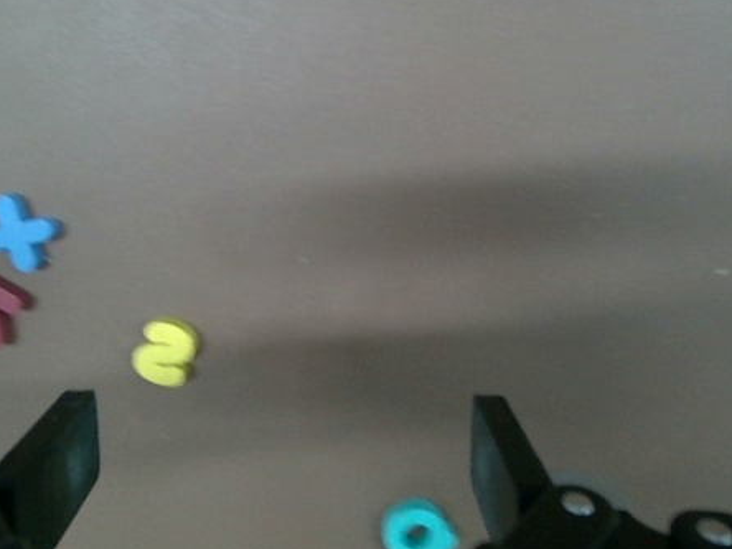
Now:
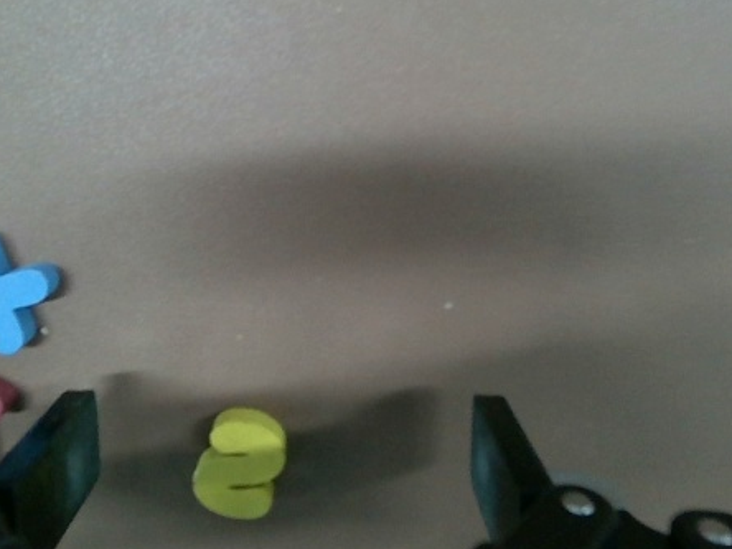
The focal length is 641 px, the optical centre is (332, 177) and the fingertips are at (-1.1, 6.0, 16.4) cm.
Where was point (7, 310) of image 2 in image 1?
[26, 245]
